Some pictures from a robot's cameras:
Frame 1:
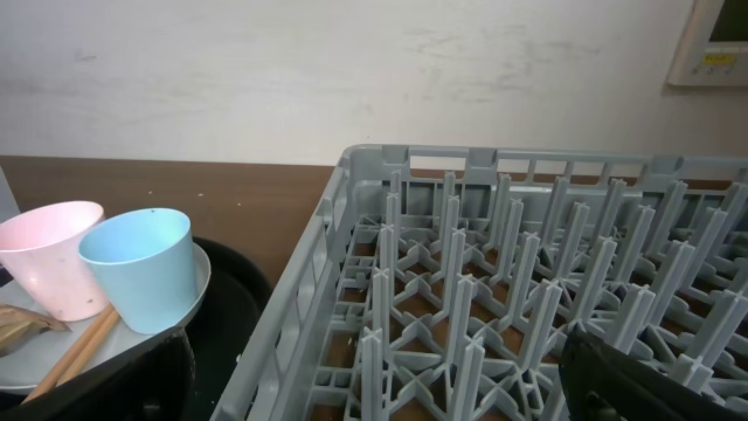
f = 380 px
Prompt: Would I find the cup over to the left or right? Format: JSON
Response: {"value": "left"}

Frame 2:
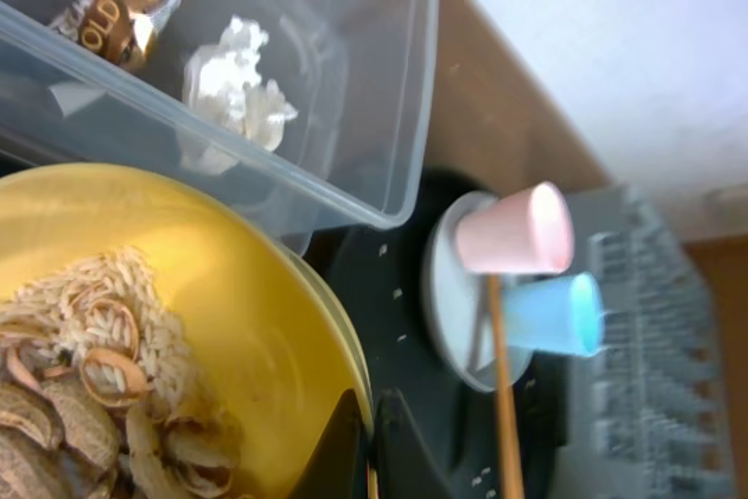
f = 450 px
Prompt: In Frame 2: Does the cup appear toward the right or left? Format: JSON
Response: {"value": "right"}

